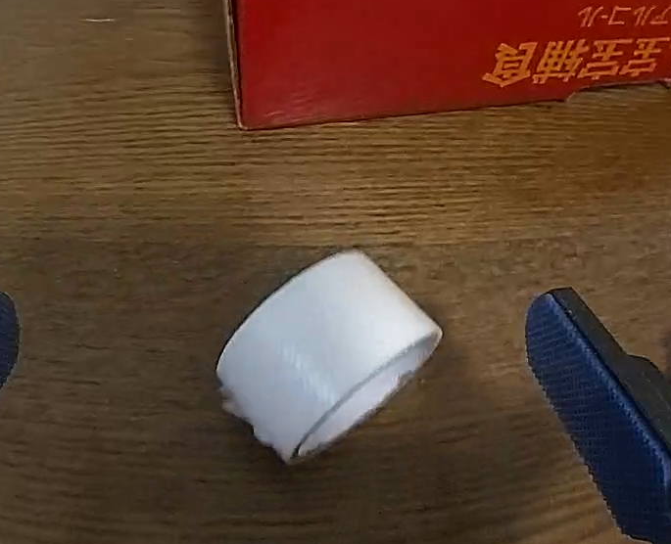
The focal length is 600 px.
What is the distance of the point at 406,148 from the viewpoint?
20.0 centimetres

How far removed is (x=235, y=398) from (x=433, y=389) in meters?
0.06

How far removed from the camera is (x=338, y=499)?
139 mm

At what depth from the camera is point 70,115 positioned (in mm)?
195

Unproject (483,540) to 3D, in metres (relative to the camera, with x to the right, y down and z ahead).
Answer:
(0.036, 0.067, 0.135)

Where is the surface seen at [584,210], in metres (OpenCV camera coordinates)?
(0.084, -0.017, 0.191)

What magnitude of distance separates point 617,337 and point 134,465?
13.6 cm

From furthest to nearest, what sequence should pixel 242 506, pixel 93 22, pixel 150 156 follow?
1. pixel 93 22
2. pixel 150 156
3. pixel 242 506

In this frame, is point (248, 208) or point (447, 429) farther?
point (248, 208)

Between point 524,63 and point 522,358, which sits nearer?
point 522,358

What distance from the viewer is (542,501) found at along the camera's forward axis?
0.461 ft

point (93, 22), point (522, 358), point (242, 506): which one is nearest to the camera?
point (242, 506)

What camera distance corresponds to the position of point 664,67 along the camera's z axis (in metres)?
0.21

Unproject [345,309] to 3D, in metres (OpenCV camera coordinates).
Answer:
(0.002, 0.007, 0.117)

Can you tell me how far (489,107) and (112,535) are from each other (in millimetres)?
186

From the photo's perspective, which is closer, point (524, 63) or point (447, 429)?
point (447, 429)

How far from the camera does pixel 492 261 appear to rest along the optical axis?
17.8 centimetres

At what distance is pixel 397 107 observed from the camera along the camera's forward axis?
201 millimetres

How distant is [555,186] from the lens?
197mm

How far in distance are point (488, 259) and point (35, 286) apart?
0.434ft

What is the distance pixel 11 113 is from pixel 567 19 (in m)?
0.20

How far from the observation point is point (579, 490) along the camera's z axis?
0.14 metres

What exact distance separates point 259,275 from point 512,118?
0.11m
